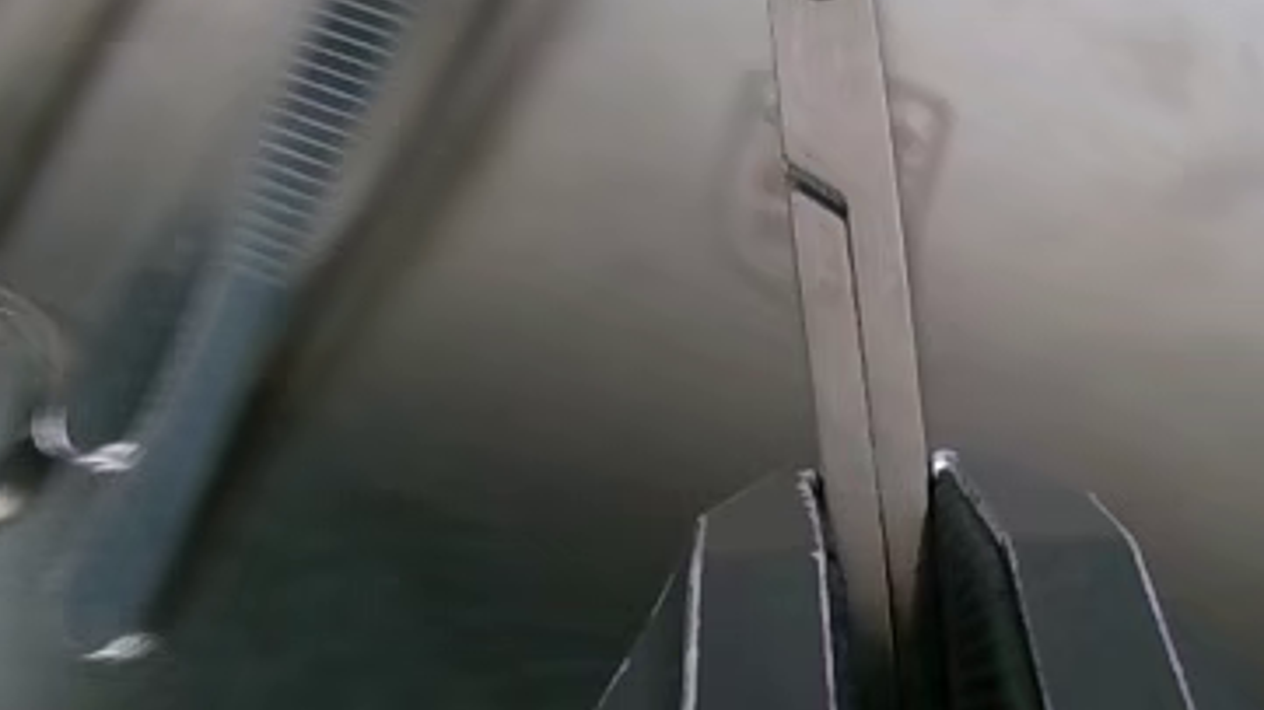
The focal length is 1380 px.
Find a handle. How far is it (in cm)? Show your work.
Location: (141, 522)
Edge pixels: (87, 657), (244, 271)
Size in the image = sqrt((244 - 87)^2 + (657 - 271)^2) = 417 px
Real size ≈ 4.0 cm
Distance from the camera = focal length * real size / size in the image = 1380 * 4.0 / 417 = 13.2 cm
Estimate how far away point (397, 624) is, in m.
0.119
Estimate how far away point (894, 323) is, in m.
0.100
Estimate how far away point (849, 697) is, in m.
0.070
